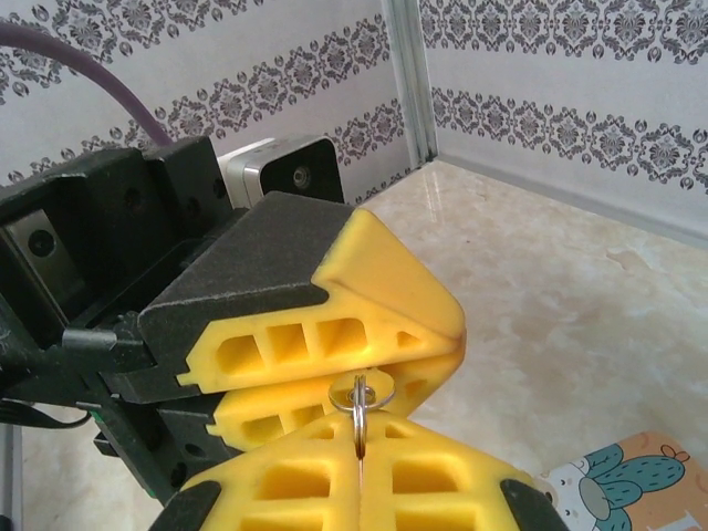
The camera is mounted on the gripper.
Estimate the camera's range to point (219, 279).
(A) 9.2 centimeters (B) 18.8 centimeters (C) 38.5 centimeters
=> A
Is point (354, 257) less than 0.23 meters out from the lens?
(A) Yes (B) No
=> A
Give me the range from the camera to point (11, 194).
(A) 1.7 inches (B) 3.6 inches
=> B
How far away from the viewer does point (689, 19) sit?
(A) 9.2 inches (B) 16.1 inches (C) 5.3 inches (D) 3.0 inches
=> B
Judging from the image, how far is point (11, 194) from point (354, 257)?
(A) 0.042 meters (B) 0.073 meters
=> B
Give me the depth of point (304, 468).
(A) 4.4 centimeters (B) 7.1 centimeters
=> B
